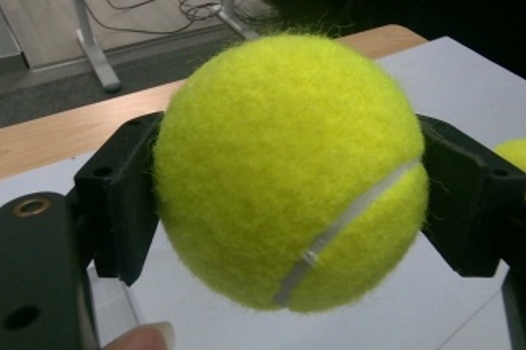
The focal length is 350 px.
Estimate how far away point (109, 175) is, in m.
0.076
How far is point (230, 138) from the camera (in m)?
0.075
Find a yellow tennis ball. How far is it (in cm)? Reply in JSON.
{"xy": [289, 170], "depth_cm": 7.1}
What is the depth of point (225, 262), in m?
0.080
